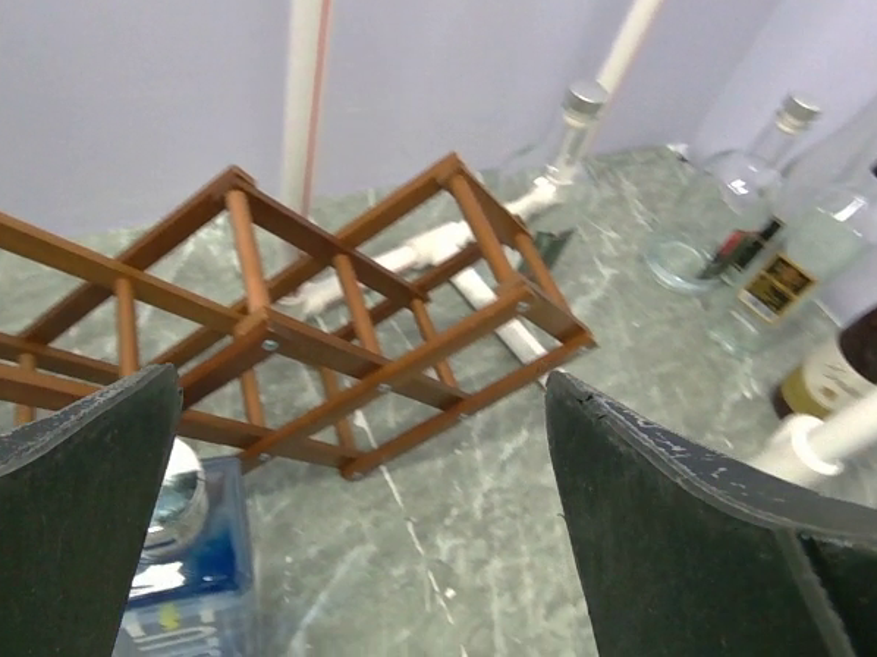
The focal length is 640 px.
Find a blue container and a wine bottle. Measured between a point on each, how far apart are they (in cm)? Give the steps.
Blue container: pixel (188, 619), depth ≈ 23.6 cm
Wine bottle: pixel (839, 228), depth ≈ 56.3 cm
Difference across the image ≈ 51.7 cm
Depth difference = 56.3 - 23.6 = 32.7 cm
Straight-line distance = √(difference across the image² + depth difference²) = √(51.7² + 32.7²) = 61.2 cm
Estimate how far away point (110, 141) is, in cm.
59.1
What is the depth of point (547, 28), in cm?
69.1
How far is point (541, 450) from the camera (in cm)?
58.2
